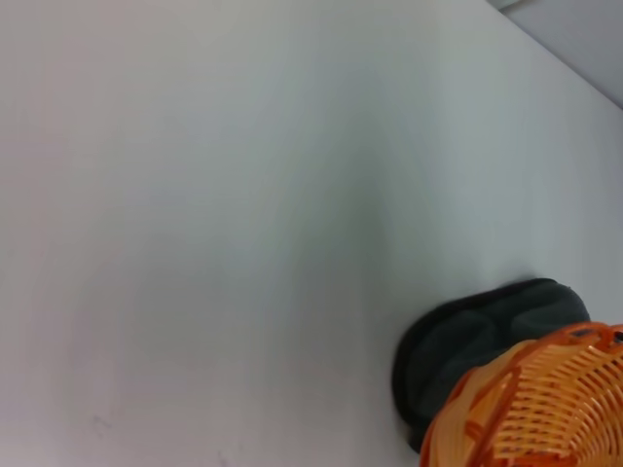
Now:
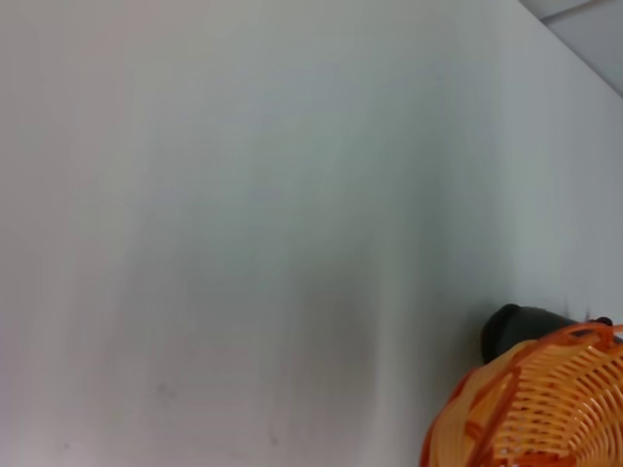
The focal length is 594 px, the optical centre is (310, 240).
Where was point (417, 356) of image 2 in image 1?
[380, 360]
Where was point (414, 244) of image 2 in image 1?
[373, 247]
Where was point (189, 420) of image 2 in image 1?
[137, 444]
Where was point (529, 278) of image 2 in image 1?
[496, 273]
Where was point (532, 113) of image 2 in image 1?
[495, 104]
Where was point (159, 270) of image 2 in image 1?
[97, 292]
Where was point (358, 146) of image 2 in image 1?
[310, 150]
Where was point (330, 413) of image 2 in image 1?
[290, 426]
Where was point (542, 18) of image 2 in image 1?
[500, 8]
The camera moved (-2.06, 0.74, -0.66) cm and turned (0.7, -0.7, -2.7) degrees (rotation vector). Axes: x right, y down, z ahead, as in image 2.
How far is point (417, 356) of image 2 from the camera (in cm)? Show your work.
Match in image 1: (380, 360)
Lens distortion: small
Corrected for the turn = (380, 360) rotated by (-0.7, 0.7, 2.7) degrees = (382, 371)
Shift in x = 382 − 417 = -35 px
Pixels from centre = 382 − 310 = 72 px
Depth = (focal length × move right − pixels from centre × move ahead) / shift = (594 × (-2.06) − 72 × (-0.66)) / (-35) = (-1223.64 − (-47.52)) / (-35) = -1176.12 / (-35) = 33.6 cm
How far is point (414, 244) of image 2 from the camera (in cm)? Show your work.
Match in image 1: (373, 247)
Lens distortion: small
Corrected for the turn = (373, 247) rotated by (-0.7, 0.7, 2.7) degrees = (380, 257)
Shift in x = 380 − 414 = -34 px
Pixels from centre = 380 − 310 = 70 px
Depth = (focal length × move right − pixels from centre × move ahead) / shift = (594 × (-2.06) − 70 × (-0.66)) / (-34) = (-1223.64 − (-46.2)) / (-34) = -1177.44 / (-34) = 34.6 cm
